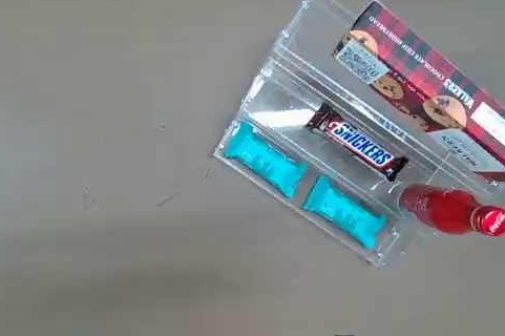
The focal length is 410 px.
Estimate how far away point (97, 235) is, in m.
0.648
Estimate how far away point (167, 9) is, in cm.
61.9
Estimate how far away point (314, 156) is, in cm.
61.5
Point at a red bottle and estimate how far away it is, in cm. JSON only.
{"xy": [454, 212], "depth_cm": 43.4}
